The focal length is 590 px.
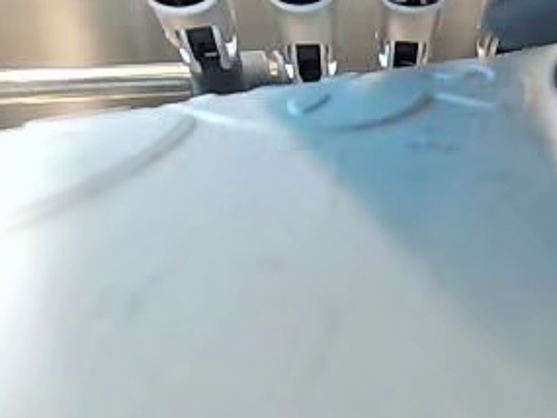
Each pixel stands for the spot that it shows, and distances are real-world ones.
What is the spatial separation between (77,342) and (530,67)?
81 mm

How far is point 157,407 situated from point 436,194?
0.151 ft

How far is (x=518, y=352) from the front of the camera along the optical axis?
77 millimetres

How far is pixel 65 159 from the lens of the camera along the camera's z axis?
0.311 ft

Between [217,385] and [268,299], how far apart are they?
0.012 meters

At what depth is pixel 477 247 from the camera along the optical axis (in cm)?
8.4

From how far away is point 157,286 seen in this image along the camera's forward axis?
8.6cm

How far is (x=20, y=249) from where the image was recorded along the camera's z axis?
0.091 meters

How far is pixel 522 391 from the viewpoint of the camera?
0.246 feet

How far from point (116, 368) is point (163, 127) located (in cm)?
3.6

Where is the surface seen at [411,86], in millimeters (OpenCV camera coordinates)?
(22, -21, 97)

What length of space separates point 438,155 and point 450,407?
3.7 centimetres

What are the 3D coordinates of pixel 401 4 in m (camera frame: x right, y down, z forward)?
(0.023, -0.038, 0.106)

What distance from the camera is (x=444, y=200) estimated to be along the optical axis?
3.42 inches

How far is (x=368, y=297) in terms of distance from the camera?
0.269 ft

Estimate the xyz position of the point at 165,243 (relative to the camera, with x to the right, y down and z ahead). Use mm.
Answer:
(-15, 4, 89)

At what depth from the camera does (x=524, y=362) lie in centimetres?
7.7
